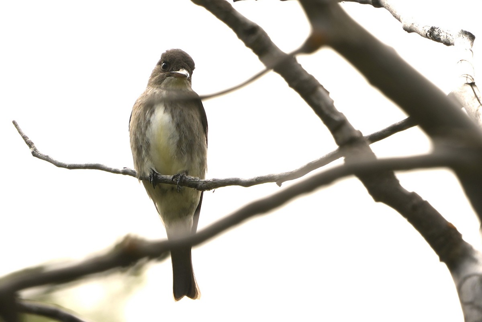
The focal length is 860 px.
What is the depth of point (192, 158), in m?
0.672
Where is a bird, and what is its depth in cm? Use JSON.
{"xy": [171, 155], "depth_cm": 66.3}
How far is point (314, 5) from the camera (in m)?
0.302
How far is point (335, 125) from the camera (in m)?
0.355
